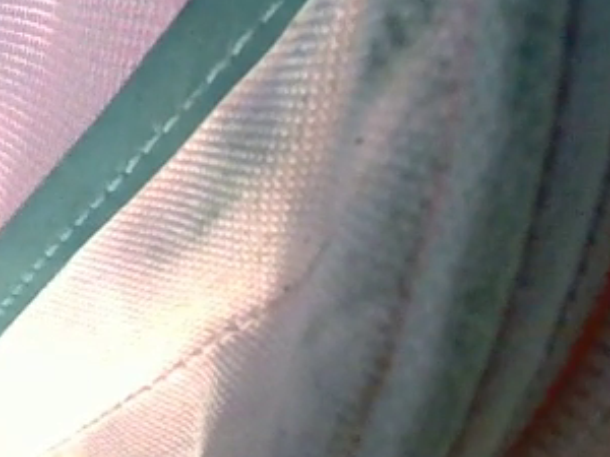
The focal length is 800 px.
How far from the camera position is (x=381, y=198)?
7.8cm

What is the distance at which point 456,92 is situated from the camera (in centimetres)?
7.4

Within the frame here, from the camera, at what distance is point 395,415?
7.3 centimetres

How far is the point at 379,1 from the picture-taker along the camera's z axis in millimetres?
83

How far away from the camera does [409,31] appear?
0.259ft

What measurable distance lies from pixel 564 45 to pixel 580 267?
1.9 centimetres

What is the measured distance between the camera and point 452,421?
0.072m

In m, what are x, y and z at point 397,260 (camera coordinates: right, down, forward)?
(0.008, 0.003, 0.076)

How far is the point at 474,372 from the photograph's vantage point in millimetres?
72

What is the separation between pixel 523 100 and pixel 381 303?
0.071 ft

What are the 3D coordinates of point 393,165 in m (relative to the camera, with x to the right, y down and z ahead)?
(0.008, -0.006, 0.077)

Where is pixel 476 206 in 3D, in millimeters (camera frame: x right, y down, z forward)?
(15, -2, 71)

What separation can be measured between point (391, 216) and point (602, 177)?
0.061ft

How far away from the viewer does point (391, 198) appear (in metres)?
0.077

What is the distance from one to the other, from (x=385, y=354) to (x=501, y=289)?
0.039 ft

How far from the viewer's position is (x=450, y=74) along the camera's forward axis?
0.075m
